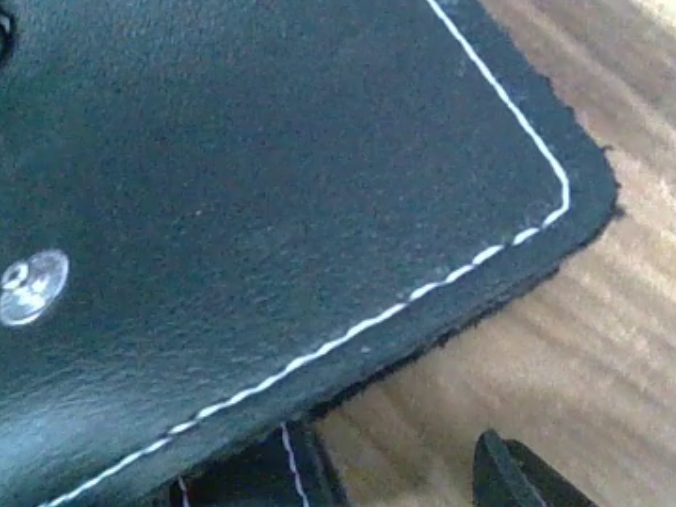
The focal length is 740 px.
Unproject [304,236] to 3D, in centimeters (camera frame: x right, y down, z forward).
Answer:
(-0.3, -0.2, 7.4)

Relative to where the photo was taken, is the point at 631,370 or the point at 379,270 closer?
the point at 379,270

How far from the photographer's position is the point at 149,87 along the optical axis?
3.21 inches

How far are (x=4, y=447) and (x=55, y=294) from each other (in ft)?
0.054

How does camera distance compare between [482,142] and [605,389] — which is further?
[605,389]

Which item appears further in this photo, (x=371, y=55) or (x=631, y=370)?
(x=631, y=370)

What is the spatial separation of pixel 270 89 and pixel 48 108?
2.8cm

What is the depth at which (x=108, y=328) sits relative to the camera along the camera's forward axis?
0.252ft

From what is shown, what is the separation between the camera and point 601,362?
0.095 m

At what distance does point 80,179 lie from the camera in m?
0.082

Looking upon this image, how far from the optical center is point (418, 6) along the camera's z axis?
0.072 meters

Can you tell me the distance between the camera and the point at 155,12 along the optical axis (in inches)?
3.22

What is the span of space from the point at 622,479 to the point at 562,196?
0.158 ft

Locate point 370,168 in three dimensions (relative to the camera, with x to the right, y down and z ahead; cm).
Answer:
(0.3, -0.8, 7.3)

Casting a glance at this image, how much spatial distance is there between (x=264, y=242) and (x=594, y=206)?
0.105 ft

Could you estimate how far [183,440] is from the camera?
0.072 m

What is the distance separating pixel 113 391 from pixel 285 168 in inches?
1.11

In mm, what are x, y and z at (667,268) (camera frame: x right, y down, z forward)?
(41, 2, 93)

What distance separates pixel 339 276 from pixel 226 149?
1.9cm

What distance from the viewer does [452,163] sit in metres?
0.070

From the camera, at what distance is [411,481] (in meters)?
0.101
